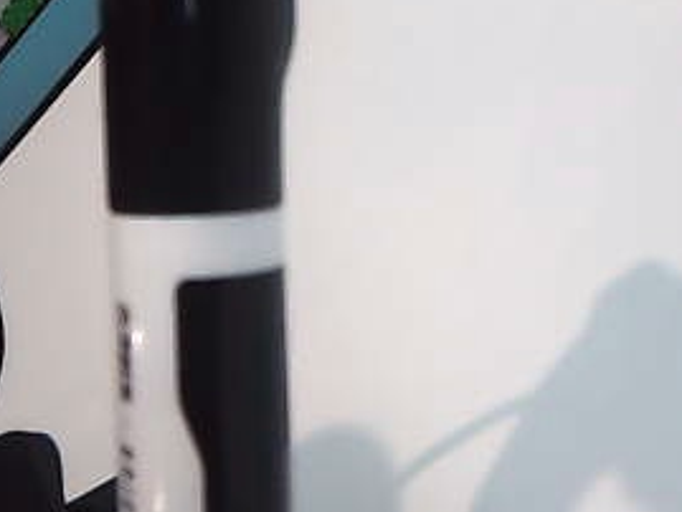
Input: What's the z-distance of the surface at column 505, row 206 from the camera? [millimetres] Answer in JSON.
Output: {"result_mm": 325}
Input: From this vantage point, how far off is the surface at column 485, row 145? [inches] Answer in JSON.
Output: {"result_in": 13.8}
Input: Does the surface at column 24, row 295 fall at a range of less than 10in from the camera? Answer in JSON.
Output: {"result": false}
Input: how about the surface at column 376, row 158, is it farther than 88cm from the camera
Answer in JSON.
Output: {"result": false}
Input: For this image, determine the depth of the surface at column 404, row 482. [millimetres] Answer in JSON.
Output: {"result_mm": 296}
